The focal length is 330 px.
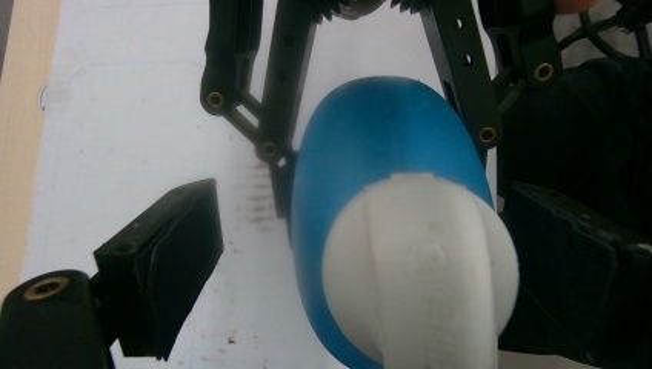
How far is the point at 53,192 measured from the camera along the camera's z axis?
372 millimetres

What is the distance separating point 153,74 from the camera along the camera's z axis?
0.38 meters

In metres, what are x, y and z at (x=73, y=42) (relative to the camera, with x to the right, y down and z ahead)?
(-0.302, -0.170, 0.394)

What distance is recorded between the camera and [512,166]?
1.513 ft

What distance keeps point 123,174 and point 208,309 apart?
0.18 meters

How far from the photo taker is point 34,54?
0.40 m

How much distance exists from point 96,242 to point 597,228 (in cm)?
42.8

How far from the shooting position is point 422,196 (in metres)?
0.06

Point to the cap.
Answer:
[419, 269]

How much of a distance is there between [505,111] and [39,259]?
0.47 meters

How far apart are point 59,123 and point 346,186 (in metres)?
0.44

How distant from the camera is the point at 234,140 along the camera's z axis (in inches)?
14.20

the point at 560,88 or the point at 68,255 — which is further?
the point at 560,88

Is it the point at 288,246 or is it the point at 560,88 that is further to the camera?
the point at 560,88

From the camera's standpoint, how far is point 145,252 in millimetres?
65

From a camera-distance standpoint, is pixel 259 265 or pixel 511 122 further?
pixel 511 122

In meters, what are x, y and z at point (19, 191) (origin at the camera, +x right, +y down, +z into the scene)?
(-0.349, 0.008, 0.377)

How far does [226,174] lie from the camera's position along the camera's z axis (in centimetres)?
35.7
